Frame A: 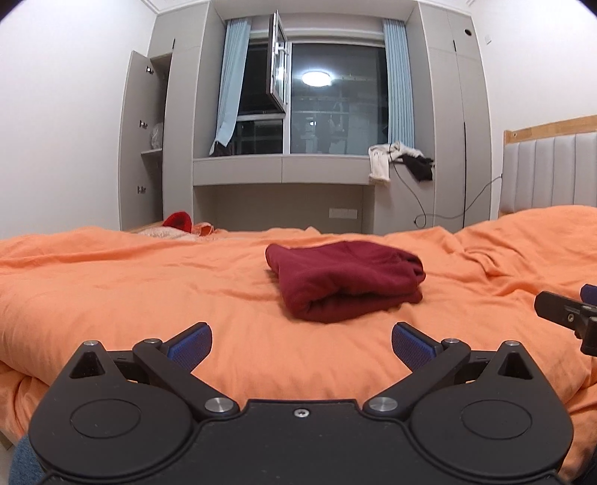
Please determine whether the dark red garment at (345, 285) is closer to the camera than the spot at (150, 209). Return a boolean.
True

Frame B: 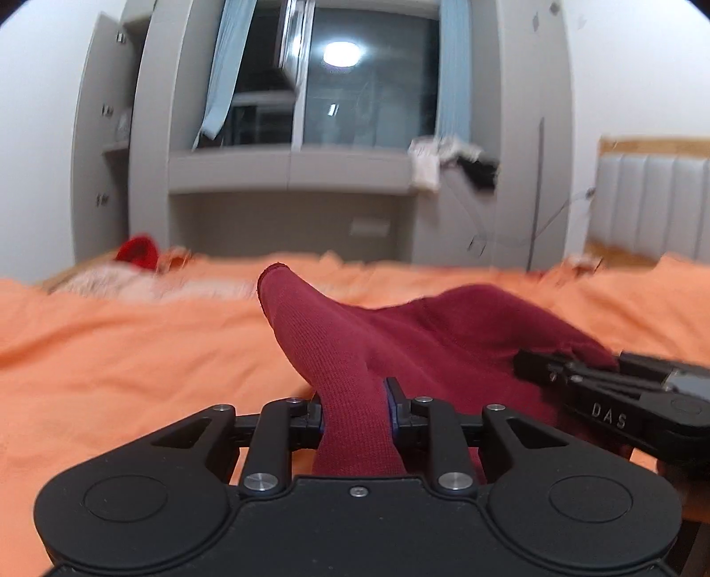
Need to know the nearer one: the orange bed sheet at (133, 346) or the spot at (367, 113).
The orange bed sheet at (133, 346).

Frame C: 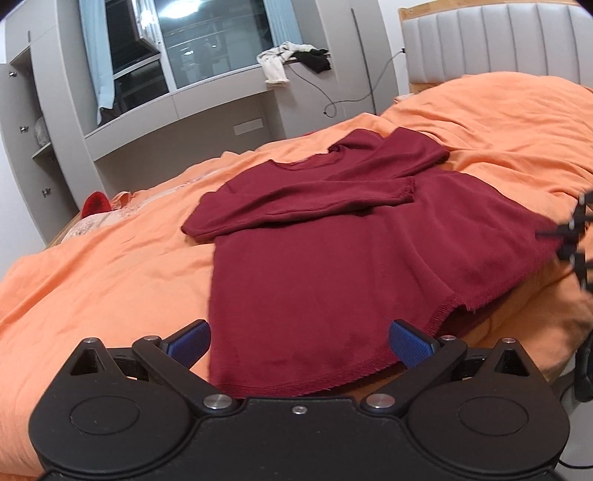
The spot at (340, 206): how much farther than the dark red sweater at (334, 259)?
0.3 feet.

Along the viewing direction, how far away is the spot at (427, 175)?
1.4 feet.

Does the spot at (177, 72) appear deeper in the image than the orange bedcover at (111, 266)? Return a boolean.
True

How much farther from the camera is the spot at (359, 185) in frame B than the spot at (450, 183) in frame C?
4.2 feet.

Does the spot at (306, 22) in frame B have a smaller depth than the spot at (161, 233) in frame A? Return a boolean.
False

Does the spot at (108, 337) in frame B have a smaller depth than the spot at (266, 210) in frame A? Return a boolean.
True

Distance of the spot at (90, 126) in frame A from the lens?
4.3 feet.

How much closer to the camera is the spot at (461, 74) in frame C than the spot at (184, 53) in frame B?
0.9 feet.

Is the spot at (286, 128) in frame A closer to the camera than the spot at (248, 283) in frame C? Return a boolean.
False

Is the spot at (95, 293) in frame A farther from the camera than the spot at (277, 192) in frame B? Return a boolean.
False

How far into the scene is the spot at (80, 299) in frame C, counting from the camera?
1.0 feet.

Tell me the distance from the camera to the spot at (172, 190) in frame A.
6.5 feet.

